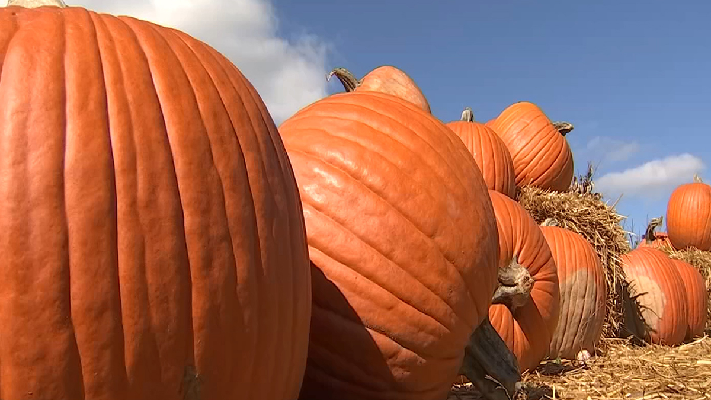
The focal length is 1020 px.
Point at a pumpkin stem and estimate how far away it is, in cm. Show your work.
Location: (513, 285)
Edges: (508, 308), (518, 257)
Span in pixels = √((518 - 508)² + (308 - 257)²) = 52 px
True span ≈ 10.7 cm
Distance = focal length · true span / span in pixels = 1020 · 10.7 / 52 = 209.9 cm
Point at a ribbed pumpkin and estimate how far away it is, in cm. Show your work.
Location: (540, 296)
Edges: (515, 201), (534, 367)
Span in pixels = √((534 - 515)² + (367 - 201)²) = 167 px
True span ≈ 36.9 cm
Distance = focal length · true span / span in pixels = 1020 · 36.9 / 167 = 225.4 cm
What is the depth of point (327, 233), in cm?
171.2
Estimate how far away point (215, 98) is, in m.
1.45
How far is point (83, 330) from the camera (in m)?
1.32
